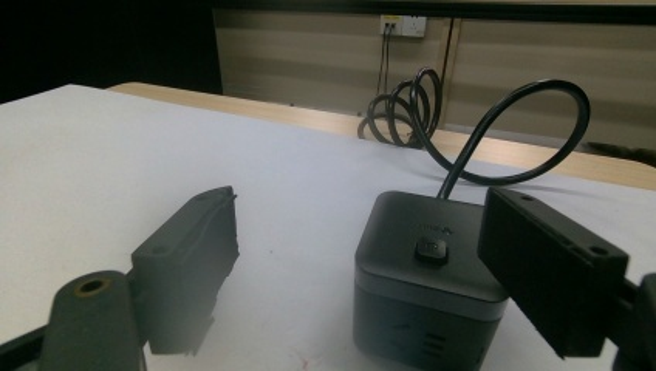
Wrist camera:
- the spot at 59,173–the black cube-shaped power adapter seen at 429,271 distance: 0.343 m.
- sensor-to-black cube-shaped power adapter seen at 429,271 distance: 0.129 m.
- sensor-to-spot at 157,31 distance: 1.068 m.
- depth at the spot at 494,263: 0.092 m.
